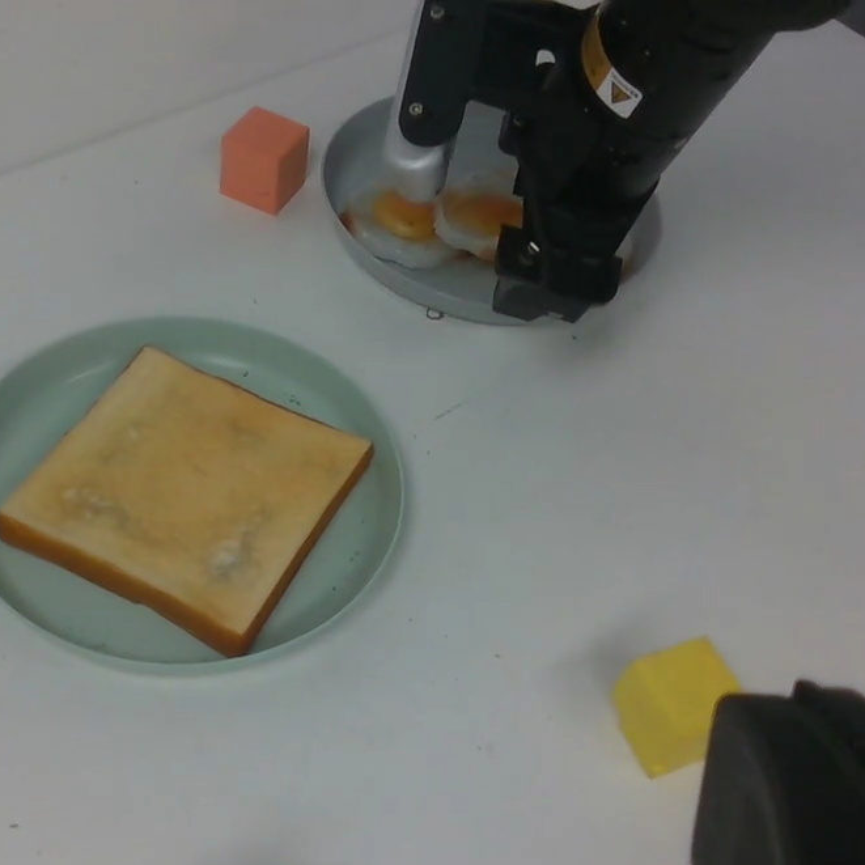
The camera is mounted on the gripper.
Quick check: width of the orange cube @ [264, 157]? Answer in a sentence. The orange cube @ [264, 157] is roughly 4.9 cm across.
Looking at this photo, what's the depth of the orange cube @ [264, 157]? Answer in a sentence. The estimated depth of the orange cube @ [264, 157] from the camera is 60.9 cm.
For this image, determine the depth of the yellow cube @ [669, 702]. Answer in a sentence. The z-distance from the camera to the yellow cube @ [669, 702] is 43.3 cm.
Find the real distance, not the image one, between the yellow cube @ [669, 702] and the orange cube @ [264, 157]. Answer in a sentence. In the real scene, the yellow cube @ [669, 702] and the orange cube @ [264, 157] are separated by 34.2 cm, point to point.
